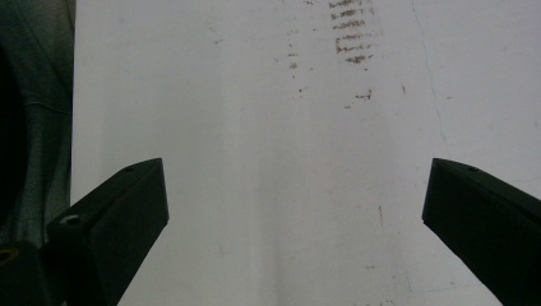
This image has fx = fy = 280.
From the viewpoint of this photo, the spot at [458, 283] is 20.7 centimeters away.
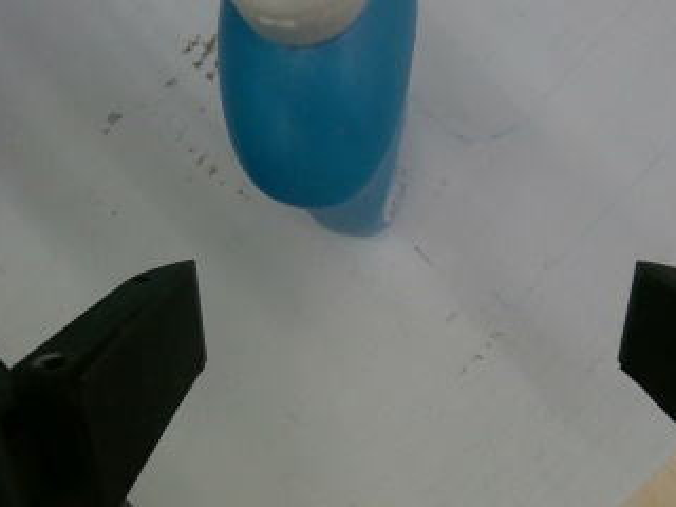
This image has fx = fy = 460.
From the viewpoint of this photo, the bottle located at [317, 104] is 11.3 centimeters away.
